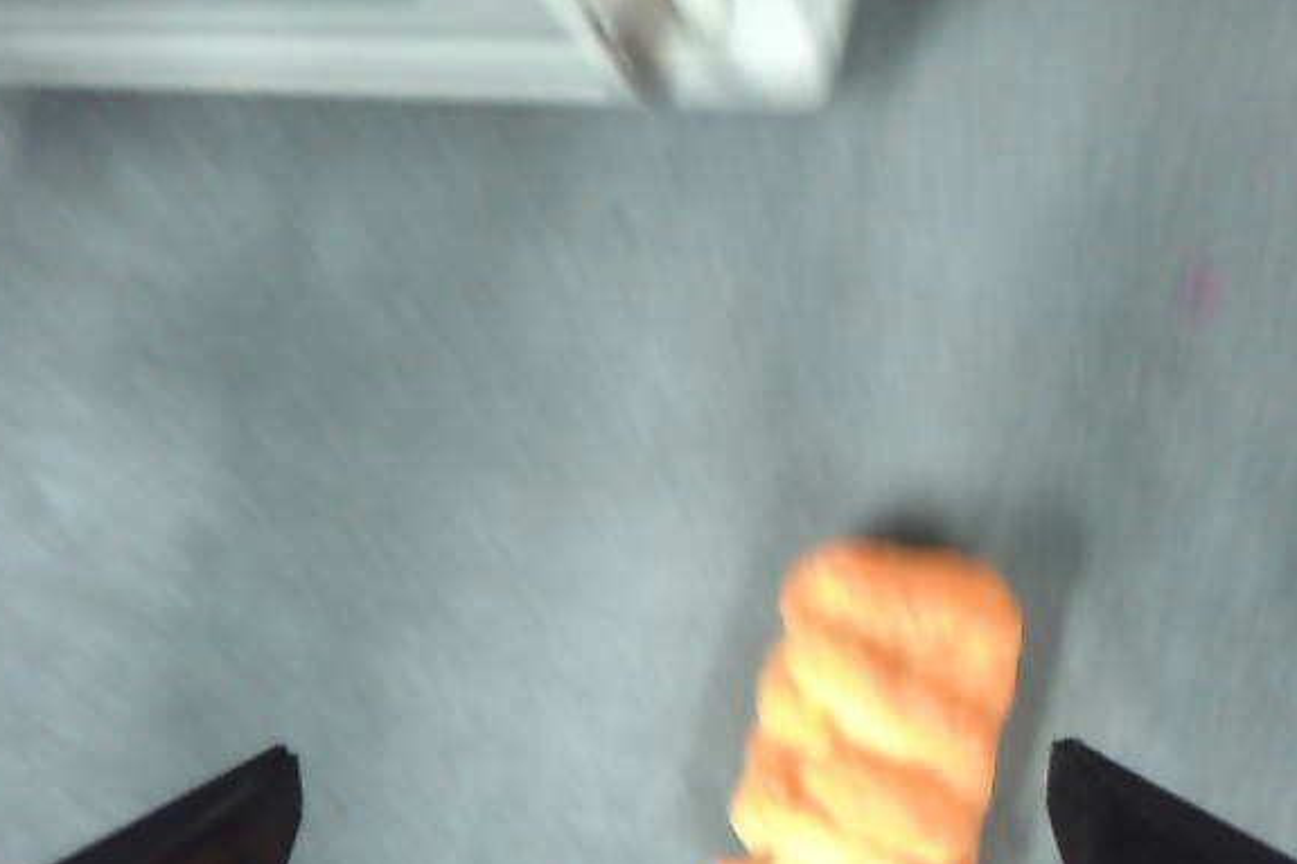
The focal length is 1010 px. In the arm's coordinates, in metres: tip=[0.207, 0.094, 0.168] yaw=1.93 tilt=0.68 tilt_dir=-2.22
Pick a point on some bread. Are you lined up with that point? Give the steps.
Bread: pixel (869, 783)
Going straight down, the gripper lands at: (874, 756)
Error right in the picture ≈ -0.001 m
Error up in the picture ≈ -0.006 m
Picture right, in the arm's axes = (cos(yaw), sin(yaw)) = (cos(1.93), sin(1.93)) = (-0.352, 0.936)
Picture up, in the arm's axes = (-sin(yaw), cos(yaw)) = (-0.936, -0.352)
Move = error right * picture right + error up * picture up = -0.001 * (-0.352, 0.936) + (-0.006) * (-0.936, -0.352) = (0.006, 0.001) m
New position = tip + move = (0.207, 0.094) + (0.006, 0.001) = (0.213, 0.095) m
Distance to move = sqrt(0.006^2 + 0.001^2) = 0.006 m
Lined up (within 0.02 m)? 0.006 < 0.02, so yes
